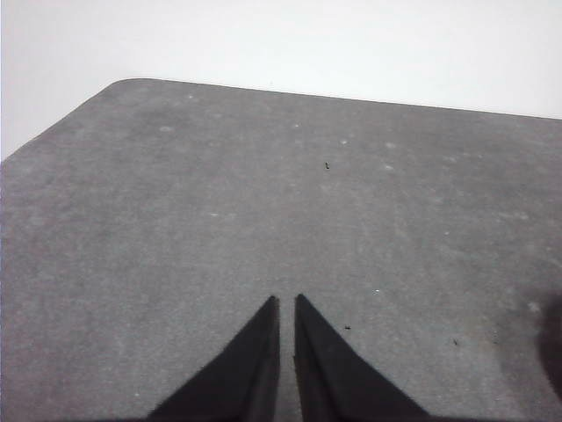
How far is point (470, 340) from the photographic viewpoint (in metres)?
0.27

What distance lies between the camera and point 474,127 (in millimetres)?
636

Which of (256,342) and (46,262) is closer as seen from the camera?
(256,342)

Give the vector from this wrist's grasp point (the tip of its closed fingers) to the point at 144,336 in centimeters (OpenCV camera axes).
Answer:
(-9.0, 4.8, 12.6)

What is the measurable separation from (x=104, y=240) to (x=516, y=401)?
30.7cm

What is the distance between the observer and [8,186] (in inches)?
14.66

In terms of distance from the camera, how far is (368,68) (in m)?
0.67

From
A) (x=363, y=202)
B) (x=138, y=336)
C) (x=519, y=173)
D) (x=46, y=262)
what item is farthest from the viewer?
(x=519, y=173)

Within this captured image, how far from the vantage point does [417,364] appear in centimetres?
25.1

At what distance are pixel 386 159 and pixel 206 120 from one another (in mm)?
253

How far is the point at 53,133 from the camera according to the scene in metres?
0.48

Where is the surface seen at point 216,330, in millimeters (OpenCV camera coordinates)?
(-46, 77, 258)

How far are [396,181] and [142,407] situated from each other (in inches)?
13.65

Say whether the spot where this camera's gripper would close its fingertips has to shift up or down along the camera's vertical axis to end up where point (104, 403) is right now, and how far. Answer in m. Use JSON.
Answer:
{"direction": "down", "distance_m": 0.071}

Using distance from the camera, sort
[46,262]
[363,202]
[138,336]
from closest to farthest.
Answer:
1. [138,336]
2. [46,262]
3. [363,202]

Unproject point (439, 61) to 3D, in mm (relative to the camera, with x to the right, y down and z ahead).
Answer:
(252, -249, 667)

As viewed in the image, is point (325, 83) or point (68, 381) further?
point (325, 83)

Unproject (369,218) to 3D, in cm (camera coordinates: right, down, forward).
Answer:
(7.9, 0.7, 38.7)

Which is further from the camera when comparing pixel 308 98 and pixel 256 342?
pixel 308 98

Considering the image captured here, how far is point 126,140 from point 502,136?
0.54 metres

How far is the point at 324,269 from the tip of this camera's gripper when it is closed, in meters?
0.20

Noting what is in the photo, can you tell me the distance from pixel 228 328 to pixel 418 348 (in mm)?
124

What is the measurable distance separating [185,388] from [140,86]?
0.66 metres

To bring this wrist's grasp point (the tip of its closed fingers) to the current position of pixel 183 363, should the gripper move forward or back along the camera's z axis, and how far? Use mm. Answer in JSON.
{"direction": "forward", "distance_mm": 113}

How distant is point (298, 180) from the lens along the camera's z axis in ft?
1.44

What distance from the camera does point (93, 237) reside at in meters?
0.32

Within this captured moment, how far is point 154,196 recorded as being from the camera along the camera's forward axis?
1.253ft
